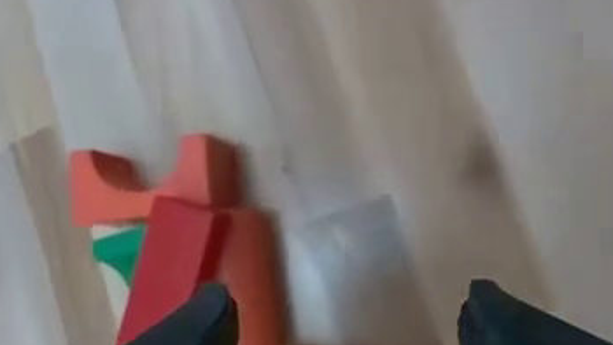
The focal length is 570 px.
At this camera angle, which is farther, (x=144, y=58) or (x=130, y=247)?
(x=144, y=58)

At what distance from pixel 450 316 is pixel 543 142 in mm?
73

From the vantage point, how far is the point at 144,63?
0.840 feet

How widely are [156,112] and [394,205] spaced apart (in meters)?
0.11

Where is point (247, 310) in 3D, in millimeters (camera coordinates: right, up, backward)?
(-22, -51, -206)

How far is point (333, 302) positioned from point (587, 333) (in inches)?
5.84

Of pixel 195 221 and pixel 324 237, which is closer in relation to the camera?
pixel 195 221

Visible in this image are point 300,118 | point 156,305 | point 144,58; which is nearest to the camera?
point 156,305

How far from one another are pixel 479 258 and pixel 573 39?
0.09 m

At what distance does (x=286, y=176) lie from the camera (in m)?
0.23

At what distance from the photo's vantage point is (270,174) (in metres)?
0.24

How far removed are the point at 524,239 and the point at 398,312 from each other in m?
0.05

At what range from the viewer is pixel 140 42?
0.26m

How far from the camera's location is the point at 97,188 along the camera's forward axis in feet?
0.73

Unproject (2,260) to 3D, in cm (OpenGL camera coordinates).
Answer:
(-14.5, -4.2, -26.4)

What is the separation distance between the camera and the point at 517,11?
0.716 feet

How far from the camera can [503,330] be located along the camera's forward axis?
0.09 meters

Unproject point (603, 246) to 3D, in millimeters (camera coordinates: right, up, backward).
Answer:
(105, -26, -201)

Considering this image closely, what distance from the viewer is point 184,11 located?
0.25 meters

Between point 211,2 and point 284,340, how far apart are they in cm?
14.8

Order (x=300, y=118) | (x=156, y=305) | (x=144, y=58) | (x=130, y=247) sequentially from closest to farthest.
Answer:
(x=156, y=305) < (x=130, y=247) < (x=300, y=118) < (x=144, y=58)

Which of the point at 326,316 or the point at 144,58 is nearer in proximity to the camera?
the point at 326,316

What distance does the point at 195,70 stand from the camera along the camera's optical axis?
9.82 inches
